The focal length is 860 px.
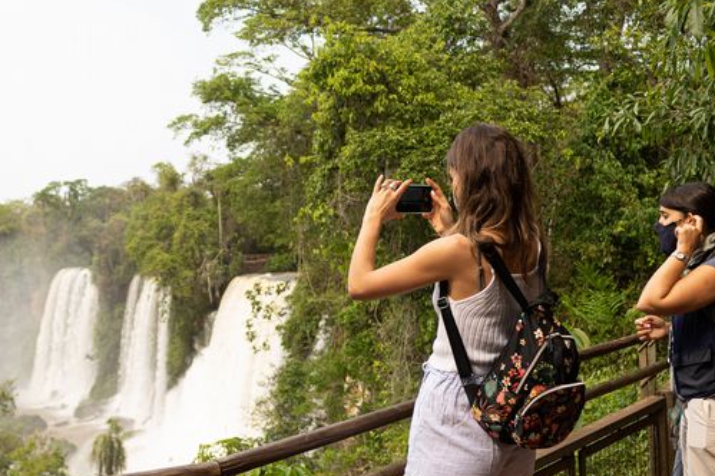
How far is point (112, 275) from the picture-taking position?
3791 centimetres

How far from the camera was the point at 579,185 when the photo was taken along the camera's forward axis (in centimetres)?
1459

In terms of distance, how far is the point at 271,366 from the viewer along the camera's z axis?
2051 cm

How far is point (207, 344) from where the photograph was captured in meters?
27.5

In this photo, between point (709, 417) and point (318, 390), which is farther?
point (318, 390)

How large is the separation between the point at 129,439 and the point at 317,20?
51.6 ft

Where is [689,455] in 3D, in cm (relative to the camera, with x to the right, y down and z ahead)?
(106, 69, 273)

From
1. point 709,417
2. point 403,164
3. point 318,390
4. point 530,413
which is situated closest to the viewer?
point 530,413

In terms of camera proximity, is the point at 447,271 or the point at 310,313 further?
the point at 310,313

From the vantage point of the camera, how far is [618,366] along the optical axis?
388 inches

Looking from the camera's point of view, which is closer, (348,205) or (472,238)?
(472,238)

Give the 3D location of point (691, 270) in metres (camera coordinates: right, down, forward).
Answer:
(1.03, 0.10, 2.63)

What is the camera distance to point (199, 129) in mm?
24781

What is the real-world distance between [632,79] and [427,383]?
13.4 meters

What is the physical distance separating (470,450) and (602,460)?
2.35 m

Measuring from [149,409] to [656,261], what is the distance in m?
20.6

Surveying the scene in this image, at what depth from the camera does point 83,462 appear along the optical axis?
100 feet

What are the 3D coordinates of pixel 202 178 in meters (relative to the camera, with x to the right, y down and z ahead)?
(-5.36, -2.07, 29.95)

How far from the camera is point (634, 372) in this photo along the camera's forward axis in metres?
4.18

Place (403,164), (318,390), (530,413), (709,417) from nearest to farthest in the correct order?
(530,413) → (709,417) → (403,164) → (318,390)

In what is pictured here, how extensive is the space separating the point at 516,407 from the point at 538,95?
14.1 m

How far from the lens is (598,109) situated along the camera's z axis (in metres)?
14.2

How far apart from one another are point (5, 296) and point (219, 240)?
22.7m
